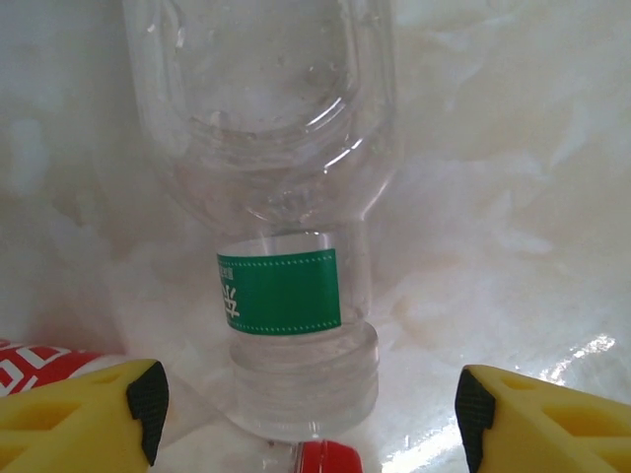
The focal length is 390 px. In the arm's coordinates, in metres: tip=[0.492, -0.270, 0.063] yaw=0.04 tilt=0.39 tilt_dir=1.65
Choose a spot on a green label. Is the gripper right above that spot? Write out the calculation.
Green label: pixel (286, 295)
Going straight down, the gripper lands at: (312, 381)
Gap right in the image ≈ -0.006 m
Gap up in the image ≈ 0.022 m
Image right, in the arm's axes = (cos(yaw), sin(yaw)) = (cos(0.04), sin(0.04)) = (0.999, 0.040)
Image up, in the arm's axes = (-sin(yaw), cos(yaw)) = (-0.040, 0.999)
Move = gap right × image right + gap up × image up = -0.006 × (0.999, 0.040) + 0.022 × (-0.040, 0.999) = (-0.007, 0.022) m
Target = tip + move = (0.492, -0.270) + (-0.007, 0.022) = (0.485, -0.248) m
Length of the move = √((-0.007)² + 0.022²) = 0.023 m
Lined up (within 0.02 m)? 0.023 ≥ 0.02, so no
